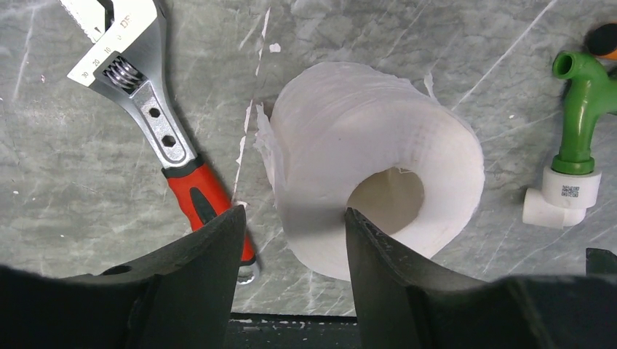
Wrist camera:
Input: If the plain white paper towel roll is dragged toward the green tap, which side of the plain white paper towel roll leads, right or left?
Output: Right.
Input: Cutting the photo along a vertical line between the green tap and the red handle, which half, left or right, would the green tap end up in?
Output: Right.
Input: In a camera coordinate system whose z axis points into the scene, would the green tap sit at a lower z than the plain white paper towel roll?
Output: No.
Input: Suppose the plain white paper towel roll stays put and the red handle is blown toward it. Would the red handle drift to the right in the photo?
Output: Yes.
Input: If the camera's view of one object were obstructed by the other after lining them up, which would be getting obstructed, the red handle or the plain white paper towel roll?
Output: The red handle.
